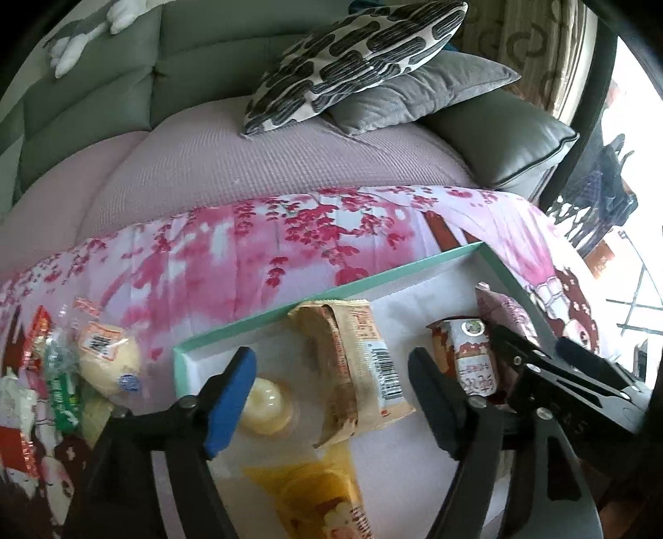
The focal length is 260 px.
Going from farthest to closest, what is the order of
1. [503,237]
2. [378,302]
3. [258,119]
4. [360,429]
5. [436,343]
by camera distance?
[258,119] > [503,237] > [378,302] > [436,343] > [360,429]

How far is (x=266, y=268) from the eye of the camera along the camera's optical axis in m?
0.22

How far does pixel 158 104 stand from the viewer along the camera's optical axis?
20.19 inches

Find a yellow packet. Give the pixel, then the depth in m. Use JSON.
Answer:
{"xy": [315, 494], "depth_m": 0.093}

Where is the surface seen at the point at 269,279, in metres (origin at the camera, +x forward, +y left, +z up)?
(0.213, 0.052, 0.005)

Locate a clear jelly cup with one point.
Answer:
(265,404)

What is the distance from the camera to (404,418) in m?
0.16

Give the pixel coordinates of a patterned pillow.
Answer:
[356, 58]

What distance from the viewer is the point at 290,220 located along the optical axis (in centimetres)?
25.4

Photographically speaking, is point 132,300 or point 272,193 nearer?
point 132,300

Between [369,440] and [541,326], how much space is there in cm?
19.1

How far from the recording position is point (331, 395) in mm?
130

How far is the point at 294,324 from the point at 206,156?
1.035 ft

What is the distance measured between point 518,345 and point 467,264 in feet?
0.43

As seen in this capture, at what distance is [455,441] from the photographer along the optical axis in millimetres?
62

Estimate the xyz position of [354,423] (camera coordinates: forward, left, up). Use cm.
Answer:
(11.7, -1.2, -7.1)

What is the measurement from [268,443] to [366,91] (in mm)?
481

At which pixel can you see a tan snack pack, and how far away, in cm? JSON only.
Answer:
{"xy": [360, 369], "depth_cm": 13.2}

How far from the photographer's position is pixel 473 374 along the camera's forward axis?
0.15 m

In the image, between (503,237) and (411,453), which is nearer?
(411,453)

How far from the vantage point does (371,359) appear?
0.14 metres
